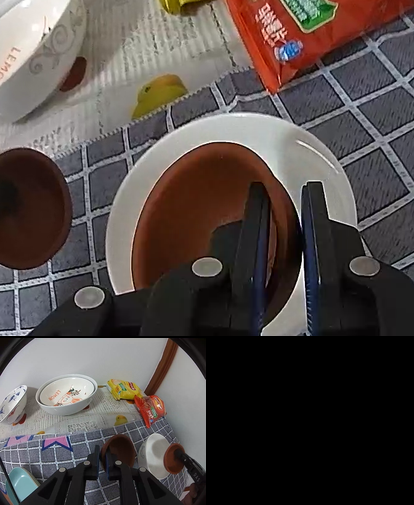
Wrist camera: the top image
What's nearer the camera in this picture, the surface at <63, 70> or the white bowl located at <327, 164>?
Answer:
The white bowl located at <327, 164>
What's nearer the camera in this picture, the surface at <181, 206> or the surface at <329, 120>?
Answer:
The surface at <181, 206>
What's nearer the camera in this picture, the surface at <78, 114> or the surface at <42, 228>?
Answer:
The surface at <42, 228>
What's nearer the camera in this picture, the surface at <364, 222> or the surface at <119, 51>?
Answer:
The surface at <364, 222>
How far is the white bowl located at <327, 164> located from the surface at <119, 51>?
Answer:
26.7 centimetres
